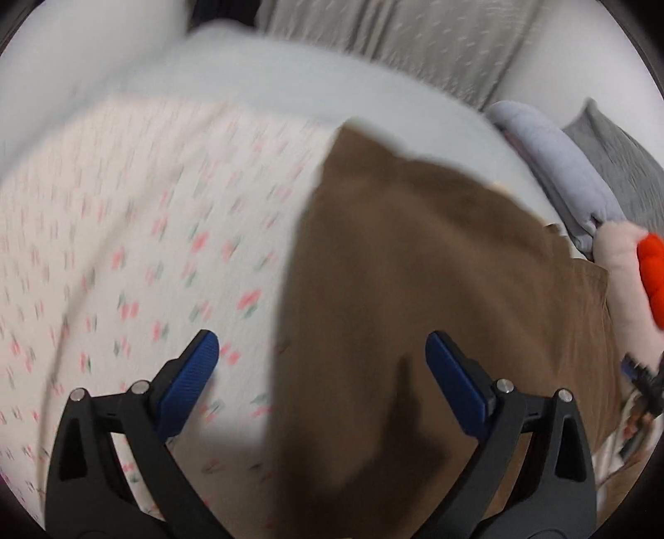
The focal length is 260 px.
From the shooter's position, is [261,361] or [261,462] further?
[261,361]

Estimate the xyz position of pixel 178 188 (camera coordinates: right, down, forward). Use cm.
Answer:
(-13.2, -6.9, 20.0)

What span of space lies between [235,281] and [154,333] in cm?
6.9

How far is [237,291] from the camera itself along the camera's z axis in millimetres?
168

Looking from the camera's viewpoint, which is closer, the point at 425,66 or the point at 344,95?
the point at 344,95

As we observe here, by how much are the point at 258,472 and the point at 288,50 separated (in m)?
0.96

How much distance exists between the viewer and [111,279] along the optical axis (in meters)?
0.14

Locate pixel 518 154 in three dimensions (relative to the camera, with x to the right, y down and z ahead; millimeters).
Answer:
(815, -460, 751)

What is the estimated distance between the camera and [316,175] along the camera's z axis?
25.8 cm

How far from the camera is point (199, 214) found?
19.2 cm

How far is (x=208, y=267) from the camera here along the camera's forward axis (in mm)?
172

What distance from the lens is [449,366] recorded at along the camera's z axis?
3.61 inches

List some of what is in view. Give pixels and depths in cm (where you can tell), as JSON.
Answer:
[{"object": "grey pillow", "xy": [614, 154]}, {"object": "white cherry-print sheet", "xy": [145, 249], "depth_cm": 16.2}, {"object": "brown garment", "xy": [415, 299]}, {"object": "folded pale blue blanket", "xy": [556, 166]}]

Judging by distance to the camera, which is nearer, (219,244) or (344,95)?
(219,244)

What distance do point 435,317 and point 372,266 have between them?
0.06 metres

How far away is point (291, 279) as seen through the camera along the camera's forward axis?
176 mm

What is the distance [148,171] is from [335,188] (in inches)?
7.46

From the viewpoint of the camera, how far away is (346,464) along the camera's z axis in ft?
0.33
